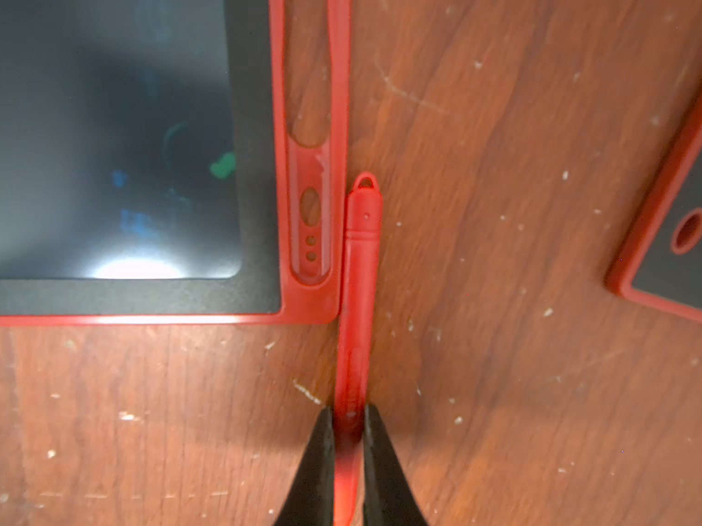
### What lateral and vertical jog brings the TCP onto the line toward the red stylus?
Right: 0.1 centimeters, up: 6.5 centimeters.

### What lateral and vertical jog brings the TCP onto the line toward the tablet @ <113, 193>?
Left: 5.5 centimeters, up: 6.8 centimeters.

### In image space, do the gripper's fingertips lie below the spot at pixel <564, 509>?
No.

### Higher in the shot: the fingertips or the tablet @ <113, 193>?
The tablet @ <113, 193>.

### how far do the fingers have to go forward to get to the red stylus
Around 0.8 centimeters.

